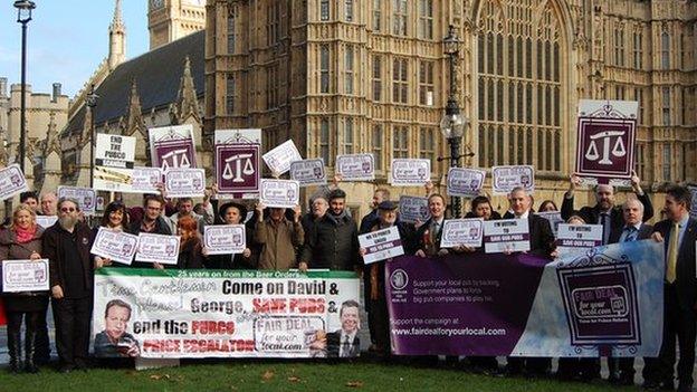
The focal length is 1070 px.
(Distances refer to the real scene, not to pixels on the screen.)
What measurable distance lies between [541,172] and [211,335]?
3502 centimetres

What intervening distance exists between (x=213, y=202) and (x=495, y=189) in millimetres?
4352

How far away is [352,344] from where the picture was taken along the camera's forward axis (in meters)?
13.7

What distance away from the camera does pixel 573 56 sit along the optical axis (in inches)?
1879

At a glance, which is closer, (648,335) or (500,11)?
(648,335)

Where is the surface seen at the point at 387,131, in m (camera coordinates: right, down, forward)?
(1.52, -2.56, 42.38)

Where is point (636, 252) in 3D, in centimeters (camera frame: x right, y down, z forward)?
(318, 63, 1185)

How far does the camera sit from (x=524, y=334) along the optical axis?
41.6 feet

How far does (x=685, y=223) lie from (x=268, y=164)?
7.15 metres

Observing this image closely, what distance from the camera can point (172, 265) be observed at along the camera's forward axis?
13734 mm

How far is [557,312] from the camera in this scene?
1248 centimetres

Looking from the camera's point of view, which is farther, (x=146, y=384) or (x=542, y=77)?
(x=542, y=77)

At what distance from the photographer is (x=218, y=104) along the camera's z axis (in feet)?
151

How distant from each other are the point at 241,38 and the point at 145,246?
33.4 m

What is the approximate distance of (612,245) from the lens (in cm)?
1209

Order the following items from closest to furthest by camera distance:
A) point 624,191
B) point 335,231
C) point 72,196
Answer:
1. point 335,231
2. point 72,196
3. point 624,191

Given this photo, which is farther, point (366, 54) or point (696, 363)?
point (366, 54)

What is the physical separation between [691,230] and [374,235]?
3.93 meters

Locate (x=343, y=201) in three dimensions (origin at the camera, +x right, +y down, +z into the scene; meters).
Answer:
(-0.06, 0.07, 13.87)

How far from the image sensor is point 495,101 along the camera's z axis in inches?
1804

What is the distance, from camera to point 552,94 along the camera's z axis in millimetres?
47688

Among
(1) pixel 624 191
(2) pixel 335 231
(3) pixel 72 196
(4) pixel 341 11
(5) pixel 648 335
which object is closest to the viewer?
(5) pixel 648 335

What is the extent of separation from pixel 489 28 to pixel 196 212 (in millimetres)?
31070
